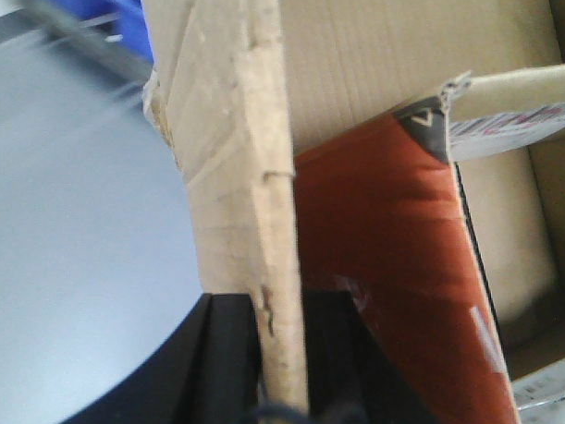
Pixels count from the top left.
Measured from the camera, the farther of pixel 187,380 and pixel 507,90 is pixel 507,90.
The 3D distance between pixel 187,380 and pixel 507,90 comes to 5 inches.
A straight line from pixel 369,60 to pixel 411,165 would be 7 inches long.
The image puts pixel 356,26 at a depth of 11 inches.
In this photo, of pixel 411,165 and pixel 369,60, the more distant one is pixel 369,60.
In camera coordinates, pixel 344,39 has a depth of 11 inches.
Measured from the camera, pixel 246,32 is 3 inches away.
